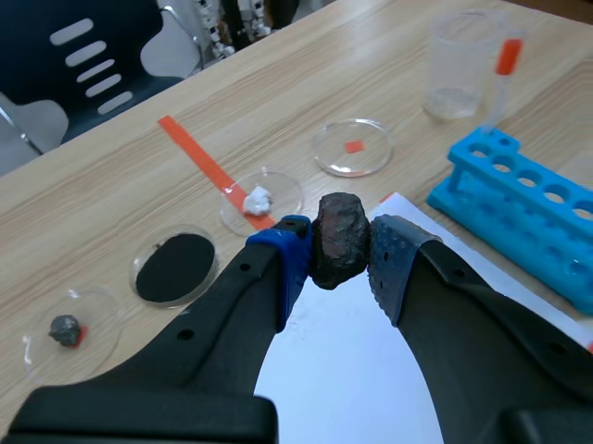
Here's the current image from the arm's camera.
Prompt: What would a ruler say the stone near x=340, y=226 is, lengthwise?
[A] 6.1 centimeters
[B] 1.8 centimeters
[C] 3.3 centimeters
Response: [C]

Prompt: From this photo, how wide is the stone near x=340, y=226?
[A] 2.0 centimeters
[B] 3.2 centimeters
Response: [A]

